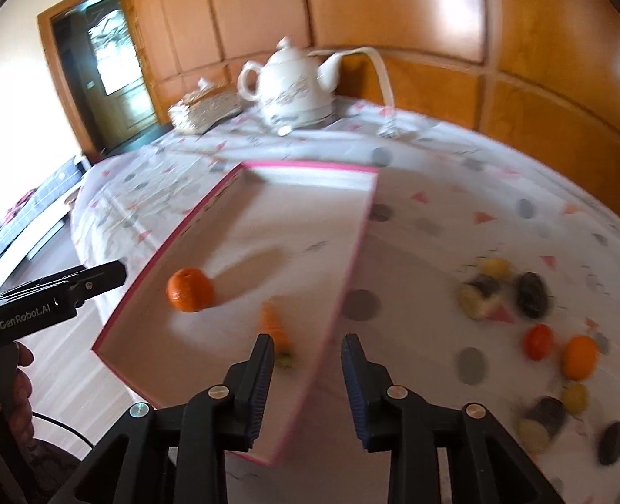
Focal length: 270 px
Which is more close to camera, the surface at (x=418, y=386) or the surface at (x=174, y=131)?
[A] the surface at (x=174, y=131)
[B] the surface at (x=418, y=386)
[B]
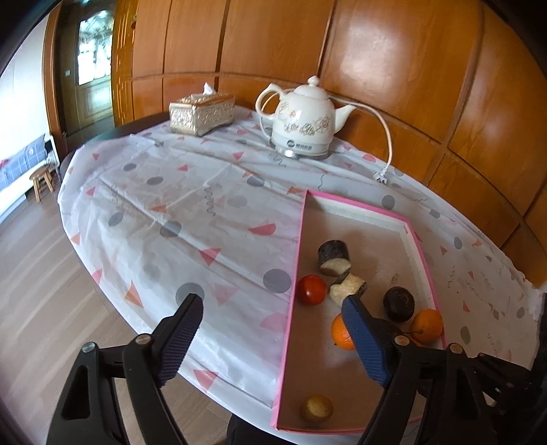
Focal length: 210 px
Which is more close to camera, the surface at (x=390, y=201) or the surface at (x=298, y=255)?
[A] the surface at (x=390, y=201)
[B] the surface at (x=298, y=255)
[B]
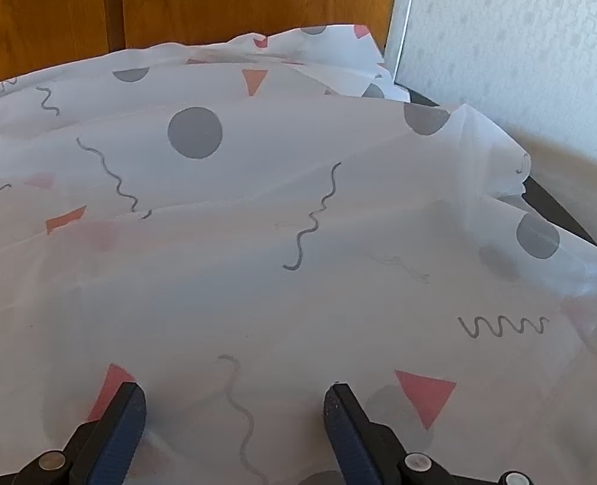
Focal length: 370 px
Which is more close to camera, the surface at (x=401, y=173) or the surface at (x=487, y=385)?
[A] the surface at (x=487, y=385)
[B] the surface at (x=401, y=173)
[A]
